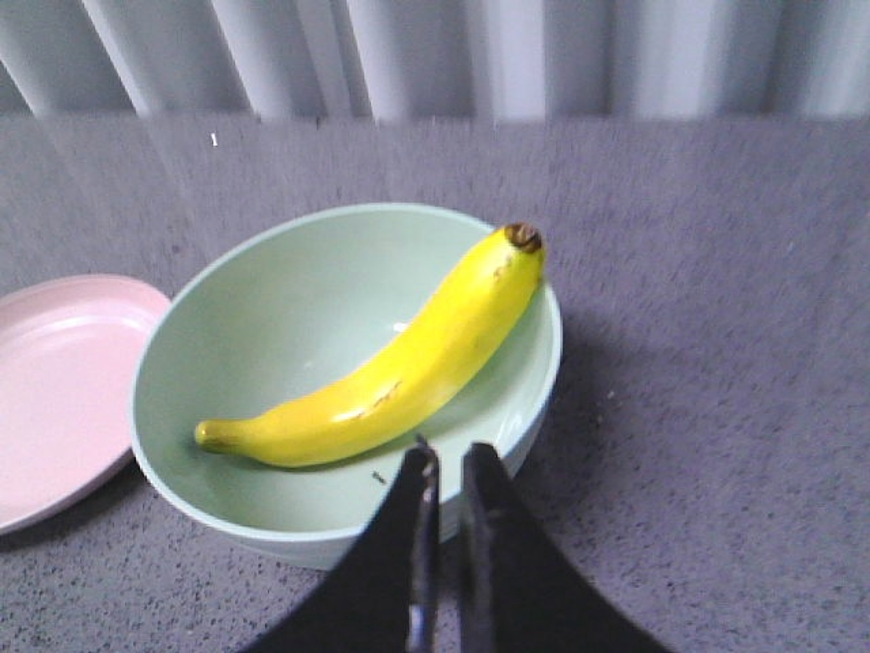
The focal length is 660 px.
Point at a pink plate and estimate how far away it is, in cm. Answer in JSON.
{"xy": [74, 332], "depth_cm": 46.4}
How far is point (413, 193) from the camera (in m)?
0.537
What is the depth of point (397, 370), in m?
0.329
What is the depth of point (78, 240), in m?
0.555
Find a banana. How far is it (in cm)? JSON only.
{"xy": [424, 366], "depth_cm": 32.1}
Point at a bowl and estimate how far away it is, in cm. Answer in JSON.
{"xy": [294, 306], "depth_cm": 38.0}
